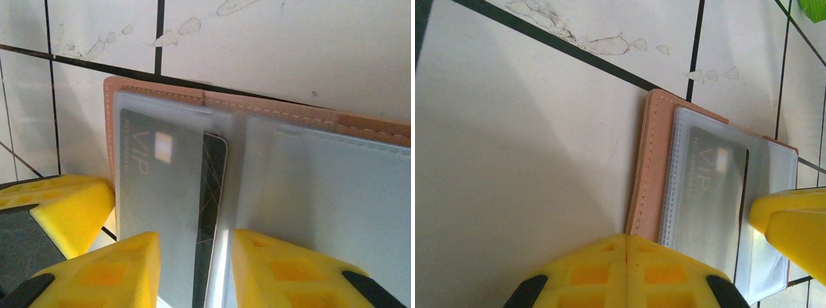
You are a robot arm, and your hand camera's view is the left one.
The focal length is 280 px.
Centering the claw on the dark VIP credit card located at (168, 183) means moving it 1.0 cm to the left and 1.0 cm up.
In the pointing direction, the distance still to close between the jaws and the dark VIP credit card located at (168, 183) is 2.3 cm.
